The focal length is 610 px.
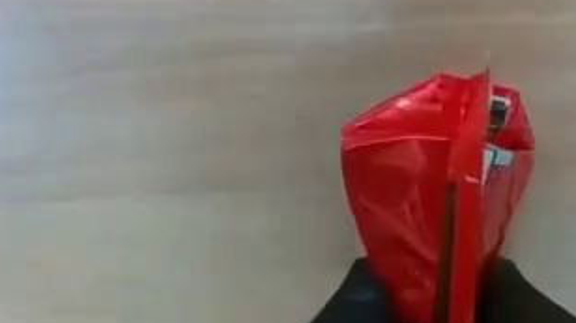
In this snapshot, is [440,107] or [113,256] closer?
[440,107]

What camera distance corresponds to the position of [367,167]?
0.290 ft

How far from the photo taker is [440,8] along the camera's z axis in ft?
0.30

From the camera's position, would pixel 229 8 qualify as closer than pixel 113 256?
Yes

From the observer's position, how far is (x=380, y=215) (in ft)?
0.29

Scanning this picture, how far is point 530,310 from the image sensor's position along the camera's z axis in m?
0.08

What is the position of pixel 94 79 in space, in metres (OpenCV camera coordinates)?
(-0.032, -0.014, 0.109)

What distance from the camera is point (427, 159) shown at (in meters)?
0.08

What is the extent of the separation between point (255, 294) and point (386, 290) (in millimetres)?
36

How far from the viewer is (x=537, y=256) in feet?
0.33

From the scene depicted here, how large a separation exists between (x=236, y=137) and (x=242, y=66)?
12mm

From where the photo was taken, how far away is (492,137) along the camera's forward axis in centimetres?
8.7

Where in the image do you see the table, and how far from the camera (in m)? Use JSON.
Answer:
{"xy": [68, 137], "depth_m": 0.114}

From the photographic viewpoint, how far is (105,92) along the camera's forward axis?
109 mm

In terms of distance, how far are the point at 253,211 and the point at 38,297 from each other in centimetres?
5.0

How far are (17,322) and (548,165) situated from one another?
4.30 inches

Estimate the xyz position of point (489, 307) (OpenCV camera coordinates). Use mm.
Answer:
(29, 21, 84)
